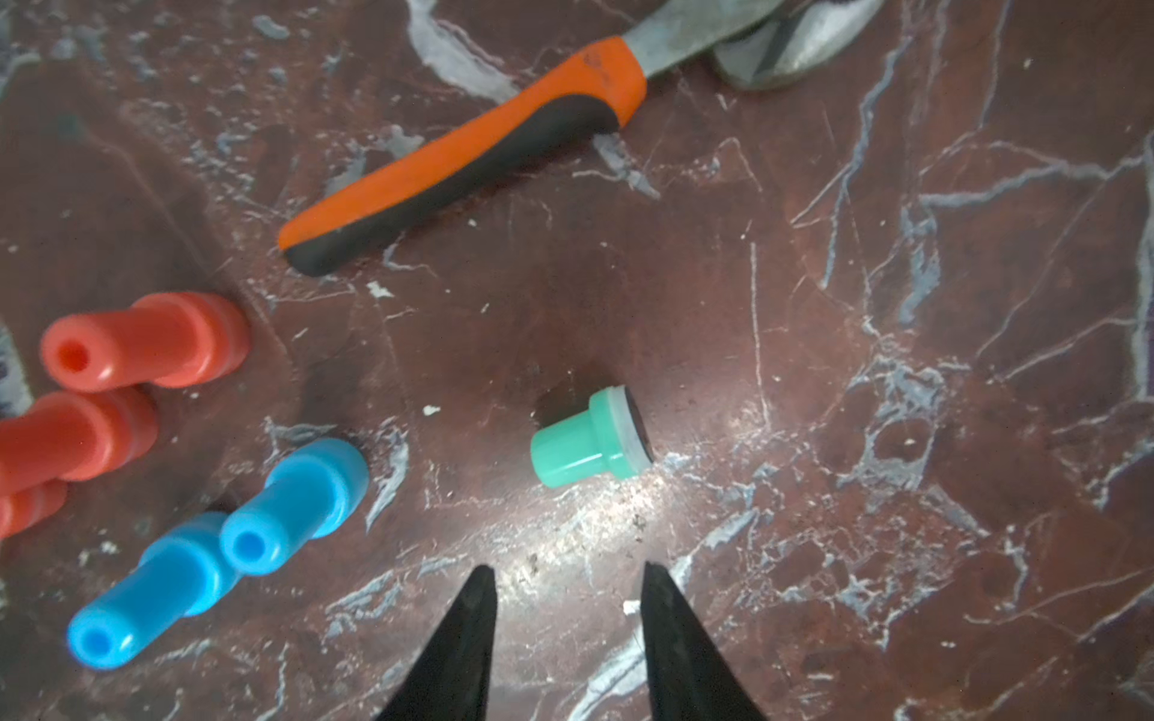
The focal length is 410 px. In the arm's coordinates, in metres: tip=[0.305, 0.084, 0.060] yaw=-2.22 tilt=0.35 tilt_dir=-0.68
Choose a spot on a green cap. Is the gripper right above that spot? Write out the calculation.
Green cap: at (591, 444)
Where the gripper would land: (568, 490)
Error right in the image ~ 0.007 m
Error up in the image ~ 0.023 m
Image right, in the arm's axes = (cos(yaw), sin(yaw)) = (cos(-2.22), sin(-2.22)) = (-0.605, -0.797)
Image up, in the arm's axes = (-sin(yaw), cos(yaw)) = (0.797, -0.605)
Move = error right * image right + error up * image up = 0.007 * (-0.605, -0.797) + 0.023 * (0.797, -0.605) = (0.014, -0.019) m
New position = tip + move = (0.305, 0.084) + (0.014, -0.019) = (0.319, 0.065) m
Length of the move = sqrt(0.014**2 + (-0.019)**2) = 0.024 m
Lined up (within 0.02 m)? 0.024 >= 0.02, so no
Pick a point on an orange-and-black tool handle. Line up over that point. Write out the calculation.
Orange-and-black tool handle: at (583, 101)
Where the gripper would land: (568, 490)
Error right in the image ~ 0.003 m
Error up in the image ~ 0.112 m
Image right, in the arm's axes = (cos(yaw), sin(yaw)) = (cos(-2.22), sin(-2.22)) = (-0.605, -0.797)
Image up, in the arm's axes = (-sin(yaw), cos(yaw)) = (0.797, -0.605)
Move = error right * image right + error up * image up = 0.003 * (-0.605, -0.797) + 0.112 * (0.797, -0.605) = (0.087, -0.070) m
New position = tip + move = (0.305, 0.084) + (0.087, -0.070) = (0.392, 0.014) m
Length of the move = sqrt(0.087**2 + (-0.070)**2) = 0.112 m
Lined up before moving (within 0.02 m)? 0.112 >= 0.02, so no
